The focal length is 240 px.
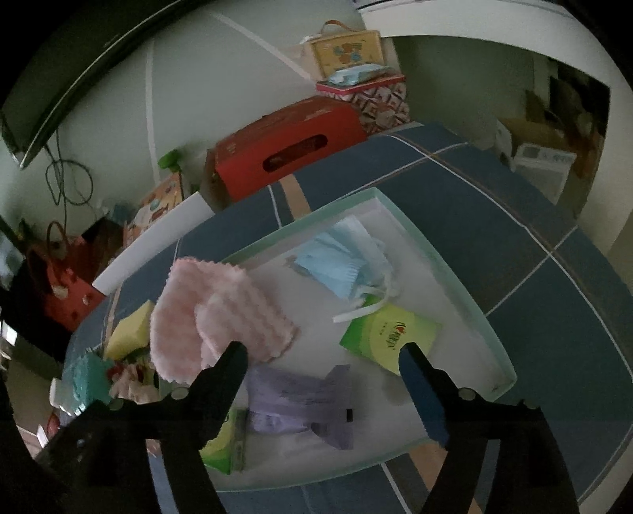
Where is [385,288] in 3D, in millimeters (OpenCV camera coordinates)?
(51, 8, 186)

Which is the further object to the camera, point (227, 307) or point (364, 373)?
point (227, 307)

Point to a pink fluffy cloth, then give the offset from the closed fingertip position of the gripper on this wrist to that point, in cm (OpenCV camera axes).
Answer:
[214, 316], offset (-9.2, -0.4, 6.4)

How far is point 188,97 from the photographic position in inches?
18.42

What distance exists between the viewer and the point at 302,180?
36.7 cm

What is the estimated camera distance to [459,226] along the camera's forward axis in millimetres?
219

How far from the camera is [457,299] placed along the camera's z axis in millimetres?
176

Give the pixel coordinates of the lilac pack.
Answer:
(301, 399)

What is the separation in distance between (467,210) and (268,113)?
2.113 ft

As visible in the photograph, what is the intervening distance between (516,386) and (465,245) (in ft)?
0.46

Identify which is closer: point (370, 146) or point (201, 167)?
point (370, 146)

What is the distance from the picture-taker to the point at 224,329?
187 millimetres

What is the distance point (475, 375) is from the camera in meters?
0.14

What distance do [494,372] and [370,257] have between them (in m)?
0.14

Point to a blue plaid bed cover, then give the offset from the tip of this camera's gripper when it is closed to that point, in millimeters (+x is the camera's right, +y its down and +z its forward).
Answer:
(526, 222), offset (225, -99, 61)

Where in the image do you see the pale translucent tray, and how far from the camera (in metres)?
(456, 329), 0.169 metres

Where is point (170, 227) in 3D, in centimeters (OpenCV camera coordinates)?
(-31.2, -10.8, 43.1)

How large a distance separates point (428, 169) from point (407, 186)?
0.05 meters

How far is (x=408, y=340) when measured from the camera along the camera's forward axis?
0.521ft

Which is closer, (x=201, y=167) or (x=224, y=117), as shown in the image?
(x=224, y=117)

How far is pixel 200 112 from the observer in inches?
20.42
